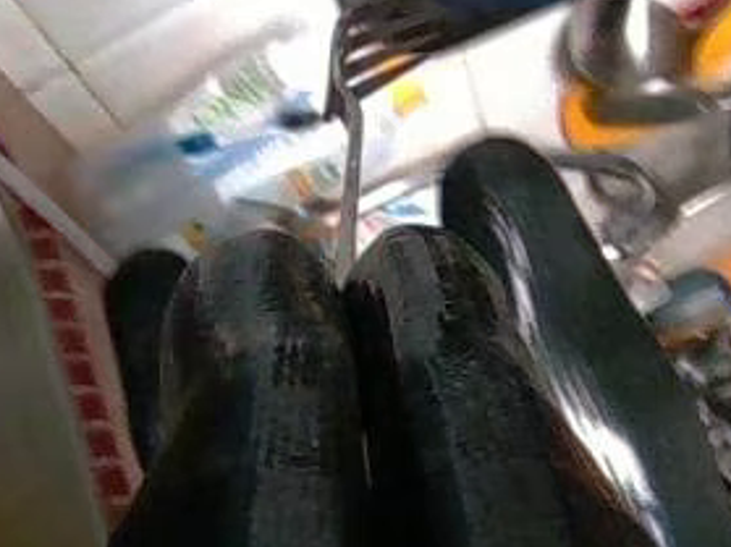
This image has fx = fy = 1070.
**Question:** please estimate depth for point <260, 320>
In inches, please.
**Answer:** 3.0 inches.

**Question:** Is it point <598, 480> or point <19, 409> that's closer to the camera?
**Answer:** Point <598, 480>.

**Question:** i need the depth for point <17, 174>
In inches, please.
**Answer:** 20.8 inches.

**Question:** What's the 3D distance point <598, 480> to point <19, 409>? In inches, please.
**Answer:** 18.3 inches.

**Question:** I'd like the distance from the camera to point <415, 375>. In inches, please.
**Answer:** 2.9 inches.

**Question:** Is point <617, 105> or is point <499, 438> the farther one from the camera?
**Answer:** Point <617, 105>.

